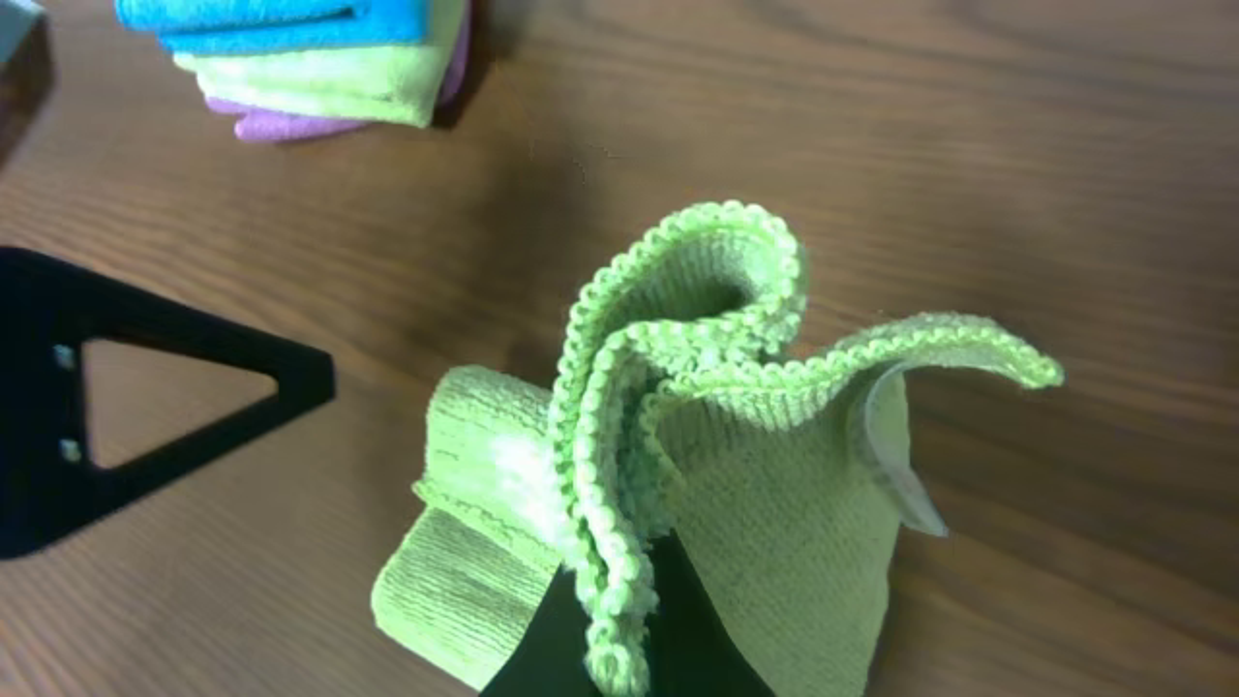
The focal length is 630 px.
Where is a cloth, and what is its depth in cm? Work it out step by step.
Pixel: (384, 28)
Edges: (130, 27), (426, 27)
Span in pixels = 426 - 130 = 296 px
Actual span ≈ 13.8 cm
Depth = focal length * actual span / span in pixels = 630 * 13.8 / 296 = 29.4 cm
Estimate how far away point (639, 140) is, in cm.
29.5
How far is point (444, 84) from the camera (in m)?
0.330
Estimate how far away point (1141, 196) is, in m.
0.216
